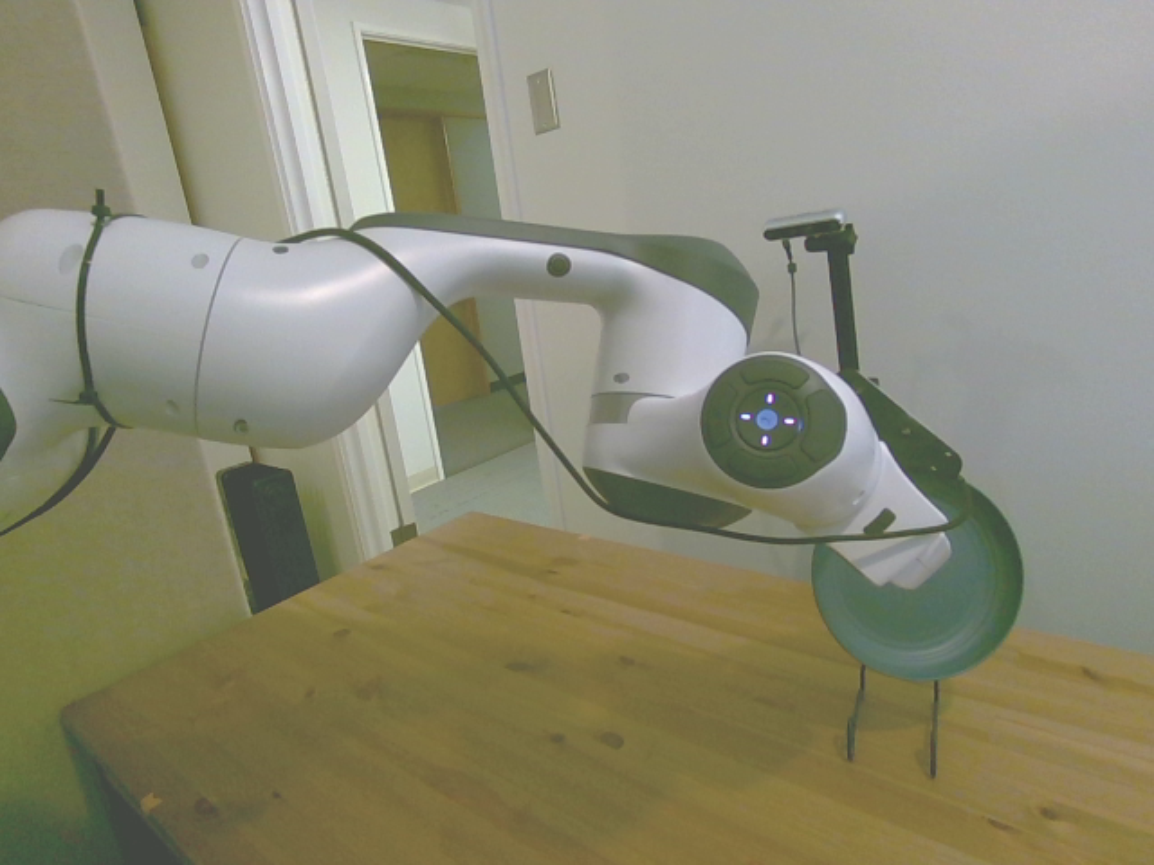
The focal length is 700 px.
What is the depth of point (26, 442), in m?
0.324
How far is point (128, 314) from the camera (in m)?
0.314
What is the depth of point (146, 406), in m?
0.333
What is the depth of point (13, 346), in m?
0.307
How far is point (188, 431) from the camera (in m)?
0.352
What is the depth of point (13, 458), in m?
0.322
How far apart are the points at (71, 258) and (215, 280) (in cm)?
5.7
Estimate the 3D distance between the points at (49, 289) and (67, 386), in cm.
4.4
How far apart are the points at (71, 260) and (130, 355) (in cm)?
4.8
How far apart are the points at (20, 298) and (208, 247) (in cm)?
7.8
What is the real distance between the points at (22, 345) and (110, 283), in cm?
4.6
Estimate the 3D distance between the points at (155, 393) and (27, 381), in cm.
5.0
